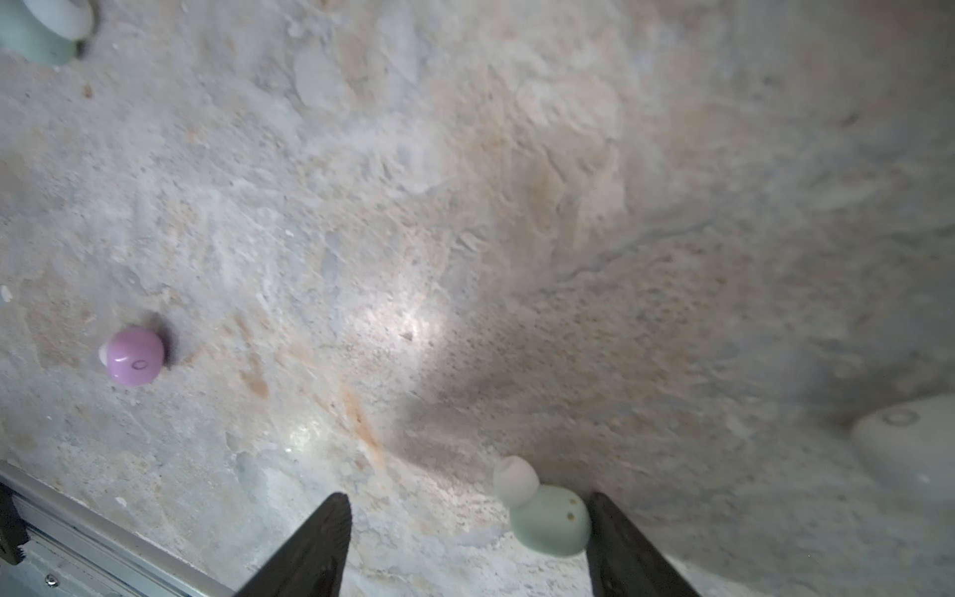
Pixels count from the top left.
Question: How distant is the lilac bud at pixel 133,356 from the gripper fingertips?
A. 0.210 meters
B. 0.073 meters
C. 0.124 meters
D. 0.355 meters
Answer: C

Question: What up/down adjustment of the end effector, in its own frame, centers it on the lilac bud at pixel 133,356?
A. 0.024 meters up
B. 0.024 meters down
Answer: A

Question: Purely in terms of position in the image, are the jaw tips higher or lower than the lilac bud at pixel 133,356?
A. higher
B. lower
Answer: B

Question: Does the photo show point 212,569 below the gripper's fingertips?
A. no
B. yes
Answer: B

